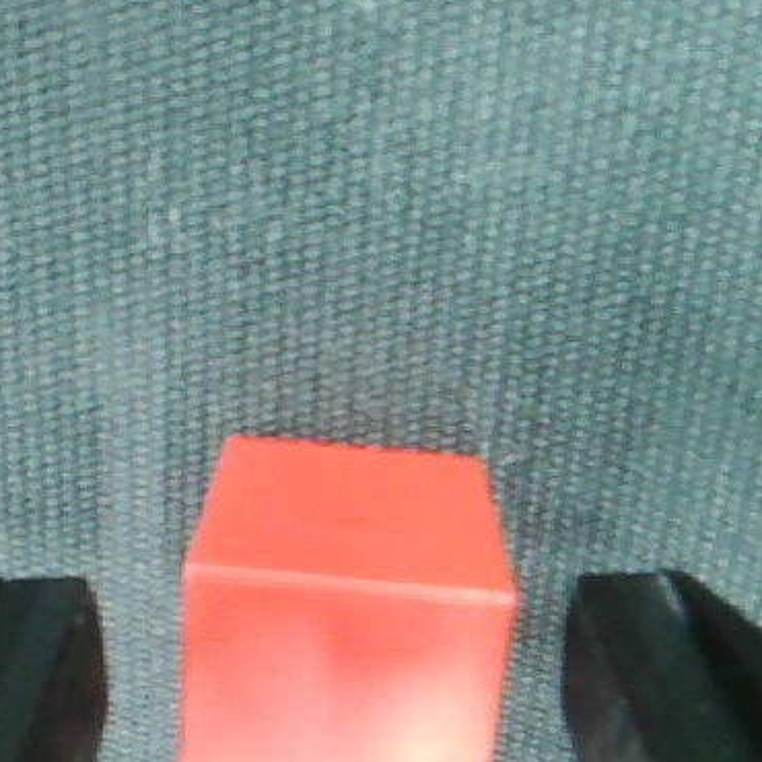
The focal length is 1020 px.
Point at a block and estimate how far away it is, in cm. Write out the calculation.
Position in the image: (347, 641)
Opposite edges: (182, 632), (508, 661)
Size in the image = √((508 - 182)² + (661 - 632)²) = 327 px
True size ≈ 3.3 cm
Depth = focal length × true size / size in the image = 1020 × 3.3 / 327 = 10.3 cm
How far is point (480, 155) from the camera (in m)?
0.115
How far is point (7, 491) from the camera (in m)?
0.131
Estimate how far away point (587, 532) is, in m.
0.131
